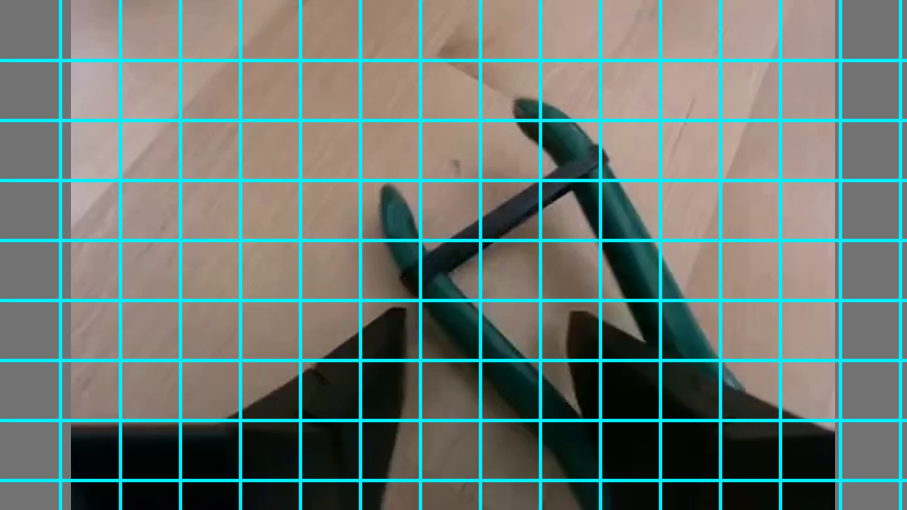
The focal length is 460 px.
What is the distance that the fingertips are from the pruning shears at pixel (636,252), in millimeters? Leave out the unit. 37
